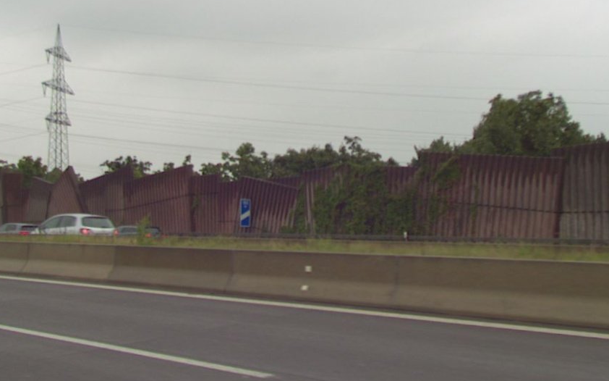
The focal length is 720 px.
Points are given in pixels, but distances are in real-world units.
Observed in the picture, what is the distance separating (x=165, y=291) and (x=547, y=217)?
21546 millimetres

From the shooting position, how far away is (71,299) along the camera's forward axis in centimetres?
1251

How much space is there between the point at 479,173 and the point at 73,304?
79.7 ft

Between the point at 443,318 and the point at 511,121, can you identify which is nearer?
the point at 443,318

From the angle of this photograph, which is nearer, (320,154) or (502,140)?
(502,140)

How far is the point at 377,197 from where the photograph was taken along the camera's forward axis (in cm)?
3627

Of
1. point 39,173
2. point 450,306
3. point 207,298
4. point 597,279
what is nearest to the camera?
point 597,279

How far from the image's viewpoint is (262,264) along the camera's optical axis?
1301 cm

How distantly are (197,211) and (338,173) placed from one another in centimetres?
1074

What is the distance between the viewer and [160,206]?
45740 mm

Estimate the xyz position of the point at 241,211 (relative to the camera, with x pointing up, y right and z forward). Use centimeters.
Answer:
(-115, -357, 4037)

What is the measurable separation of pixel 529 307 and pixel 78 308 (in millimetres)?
6759

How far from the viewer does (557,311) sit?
9.70 metres

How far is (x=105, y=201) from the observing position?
4957cm

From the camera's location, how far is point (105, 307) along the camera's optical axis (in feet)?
37.0

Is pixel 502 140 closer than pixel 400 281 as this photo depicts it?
No

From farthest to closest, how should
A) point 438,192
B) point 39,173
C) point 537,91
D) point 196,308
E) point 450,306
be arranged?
point 39,173 > point 537,91 > point 438,192 > point 196,308 > point 450,306

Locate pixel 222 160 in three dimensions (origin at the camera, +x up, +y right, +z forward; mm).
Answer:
(2355, -6655, 57377)

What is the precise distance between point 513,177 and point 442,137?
4551cm

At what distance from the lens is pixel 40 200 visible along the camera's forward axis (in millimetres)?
54130

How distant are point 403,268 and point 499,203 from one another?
22379 millimetres

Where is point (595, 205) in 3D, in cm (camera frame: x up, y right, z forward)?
(-61, 1176, 3029)

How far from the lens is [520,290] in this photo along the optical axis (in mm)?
10127
